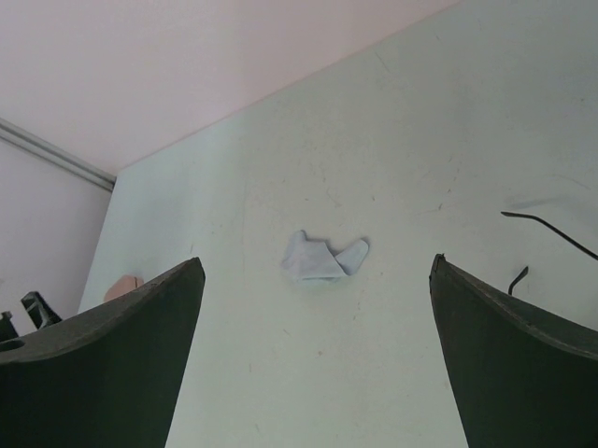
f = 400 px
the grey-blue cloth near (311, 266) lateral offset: Left 0.7 centimetres
